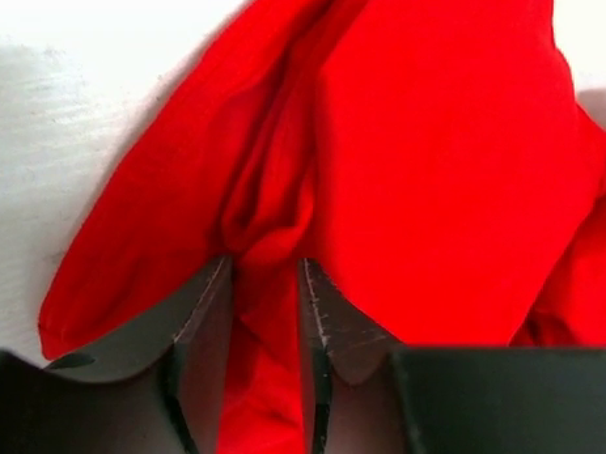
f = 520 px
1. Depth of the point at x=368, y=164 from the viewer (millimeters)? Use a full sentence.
In camera coordinates, the point at x=368, y=164 has a depth of 154mm.
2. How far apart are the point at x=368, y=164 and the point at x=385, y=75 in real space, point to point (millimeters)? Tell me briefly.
Straight-line distance, the point at x=368, y=164 to the point at x=385, y=75: 26mm.
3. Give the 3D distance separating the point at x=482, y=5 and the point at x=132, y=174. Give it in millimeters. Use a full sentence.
The real-world distance between the point at x=482, y=5 and the point at x=132, y=174 is approximately 118mm.
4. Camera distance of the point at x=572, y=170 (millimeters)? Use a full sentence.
By my estimate, the point at x=572, y=170 is 232mm from the camera.
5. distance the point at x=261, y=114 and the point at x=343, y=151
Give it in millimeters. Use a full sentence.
Measured in 3D, the distance from the point at x=261, y=114 to the point at x=343, y=151 is 27mm.
